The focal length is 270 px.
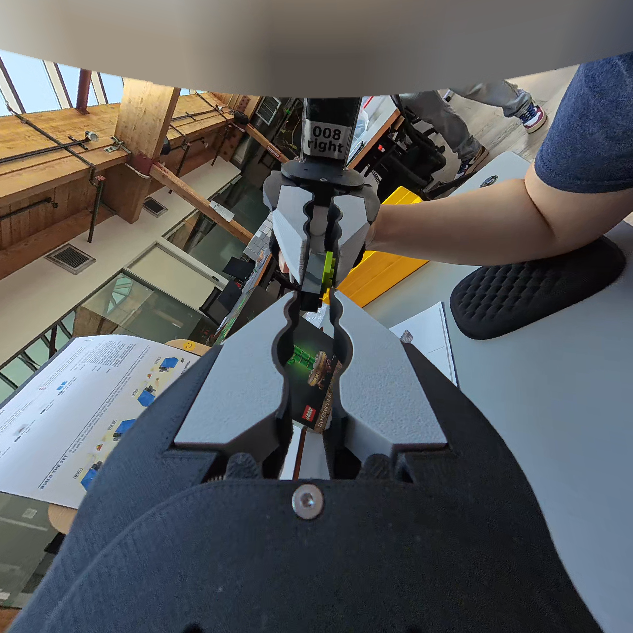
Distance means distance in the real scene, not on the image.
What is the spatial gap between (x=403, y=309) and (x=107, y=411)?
0.570 m

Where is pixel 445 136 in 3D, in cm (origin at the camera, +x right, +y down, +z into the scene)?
(96.0, -134.0, 197.5)

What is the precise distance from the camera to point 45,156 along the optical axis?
318.6 cm

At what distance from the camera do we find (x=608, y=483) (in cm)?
21.3

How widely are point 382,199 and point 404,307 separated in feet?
5.515

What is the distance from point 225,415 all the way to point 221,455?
0.010m

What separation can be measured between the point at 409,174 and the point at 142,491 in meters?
1.963

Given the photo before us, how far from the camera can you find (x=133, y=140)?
4037mm

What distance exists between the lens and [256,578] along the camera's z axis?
41 mm

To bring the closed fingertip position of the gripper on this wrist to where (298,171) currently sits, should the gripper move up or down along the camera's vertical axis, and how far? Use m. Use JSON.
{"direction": "up", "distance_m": 0.106}

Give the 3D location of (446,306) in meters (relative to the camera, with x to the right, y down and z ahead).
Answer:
(0.223, -0.017, 0.456)

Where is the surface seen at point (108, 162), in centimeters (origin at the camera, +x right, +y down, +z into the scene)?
(-293.8, -217.0, 374.7)

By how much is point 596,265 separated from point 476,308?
12.7 centimetres

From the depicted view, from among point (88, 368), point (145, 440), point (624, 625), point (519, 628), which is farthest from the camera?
point (88, 368)

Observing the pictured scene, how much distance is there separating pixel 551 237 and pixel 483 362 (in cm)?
16.4

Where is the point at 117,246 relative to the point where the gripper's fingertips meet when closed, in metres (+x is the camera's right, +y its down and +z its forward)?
(-3.430, -1.188, 4.427)

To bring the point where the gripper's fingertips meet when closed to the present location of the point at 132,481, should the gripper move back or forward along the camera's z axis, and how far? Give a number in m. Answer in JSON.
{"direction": "back", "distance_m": 0.096}

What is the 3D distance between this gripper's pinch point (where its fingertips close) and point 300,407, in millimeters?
403

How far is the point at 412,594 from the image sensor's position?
40 mm

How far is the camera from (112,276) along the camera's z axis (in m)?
4.274

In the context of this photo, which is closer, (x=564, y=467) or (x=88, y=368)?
(x=564, y=467)

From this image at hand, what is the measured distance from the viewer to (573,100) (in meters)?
0.221

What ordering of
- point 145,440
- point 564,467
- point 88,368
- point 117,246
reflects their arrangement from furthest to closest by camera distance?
point 117,246 → point 88,368 → point 564,467 → point 145,440

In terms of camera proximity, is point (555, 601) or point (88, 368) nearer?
point (555, 601)

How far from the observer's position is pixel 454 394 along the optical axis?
7.6cm

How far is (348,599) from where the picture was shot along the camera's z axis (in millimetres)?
39
